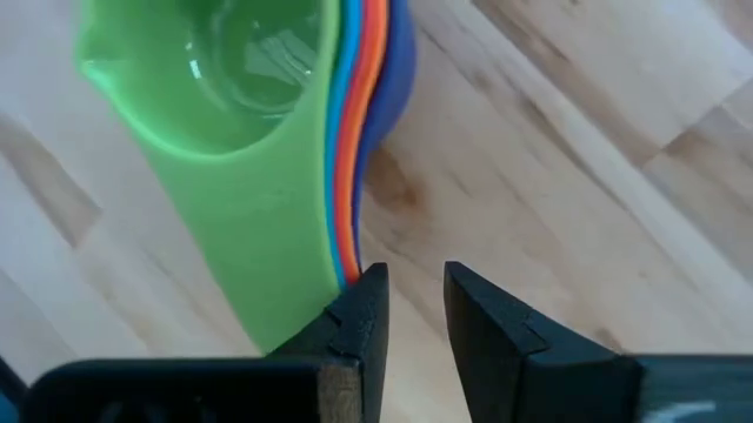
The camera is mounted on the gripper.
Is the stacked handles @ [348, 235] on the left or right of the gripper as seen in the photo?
Left.

